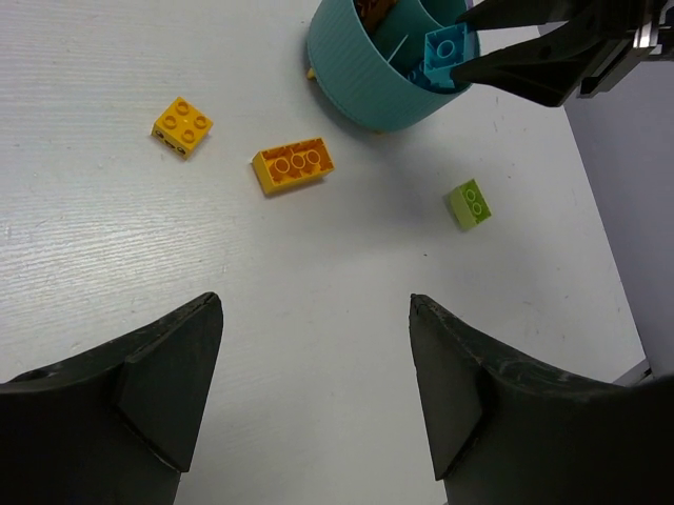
Taking max over x of the image's centre point and the lime green brick near (467, 202), which would be picked, the object or the centre?
[A] the centre
[B] the object
B
From the camera, which is not to the right of the other, the lime green brick near (467, 202) or the small yellow brick near (181, 126)?
[A] the lime green brick
[B] the small yellow brick
B
Suppose a robot must pull the small yellow brick near (181, 126), not push it, so it ends up further off-centre in the image. Which side of the small yellow brick near (181, 126) should the gripper hold, left or right?
[A] right
[B] left
B
